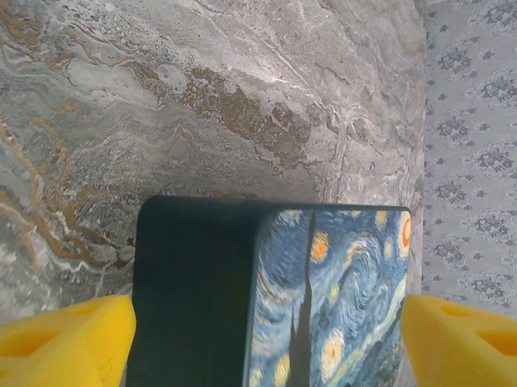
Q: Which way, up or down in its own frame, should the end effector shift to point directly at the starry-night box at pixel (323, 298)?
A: down
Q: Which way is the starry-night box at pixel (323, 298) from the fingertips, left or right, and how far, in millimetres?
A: 24 right
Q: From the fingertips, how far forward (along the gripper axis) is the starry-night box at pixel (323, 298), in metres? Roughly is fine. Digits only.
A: 0.03
